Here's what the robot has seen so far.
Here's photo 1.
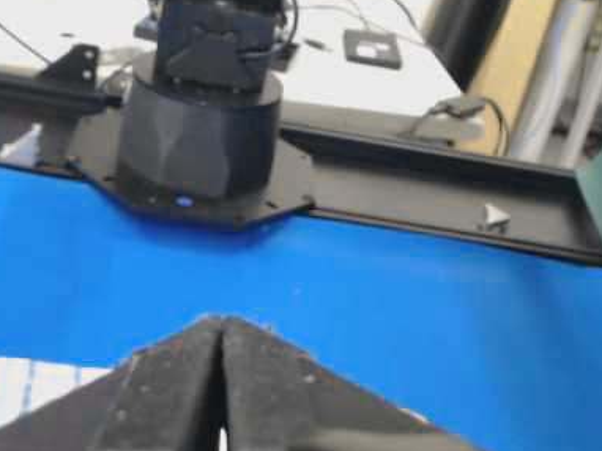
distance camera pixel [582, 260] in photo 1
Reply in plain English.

It's 85.5 centimeters away.

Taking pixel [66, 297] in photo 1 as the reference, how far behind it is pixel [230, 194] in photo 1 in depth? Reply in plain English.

It's 13.9 centimeters deeper.

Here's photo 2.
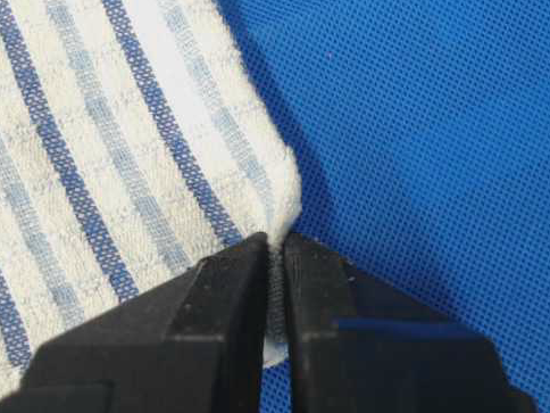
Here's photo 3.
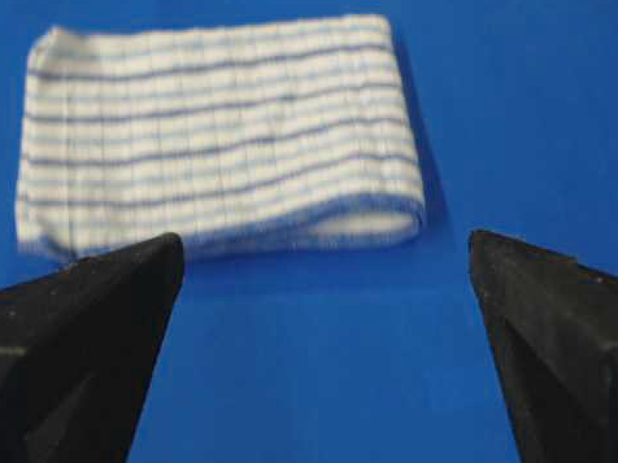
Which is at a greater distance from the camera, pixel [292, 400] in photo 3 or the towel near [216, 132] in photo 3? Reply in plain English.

That would be the towel near [216, 132] in photo 3.

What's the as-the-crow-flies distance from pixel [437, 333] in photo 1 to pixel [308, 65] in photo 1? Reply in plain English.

~56.9 centimeters

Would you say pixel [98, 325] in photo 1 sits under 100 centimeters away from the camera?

Yes.

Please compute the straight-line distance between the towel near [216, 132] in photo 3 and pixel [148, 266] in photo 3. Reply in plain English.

~26.9 centimeters

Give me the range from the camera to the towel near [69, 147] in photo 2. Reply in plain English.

Maybe 17.2 centimeters.

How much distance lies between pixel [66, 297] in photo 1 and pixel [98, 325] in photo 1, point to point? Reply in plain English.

Best guess: 3.5 centimeters.

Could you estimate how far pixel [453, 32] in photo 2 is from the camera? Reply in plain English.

The depth is 18.2 centimeters.

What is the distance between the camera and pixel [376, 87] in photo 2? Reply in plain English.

Roughly 18.1 centimeters from the viewpoint.

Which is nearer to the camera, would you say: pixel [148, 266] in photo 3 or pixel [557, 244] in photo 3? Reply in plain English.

Going with pixel [148, 266] in photo 3.

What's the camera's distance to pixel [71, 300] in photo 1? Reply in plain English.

About 65.2 centimeters from the camera.

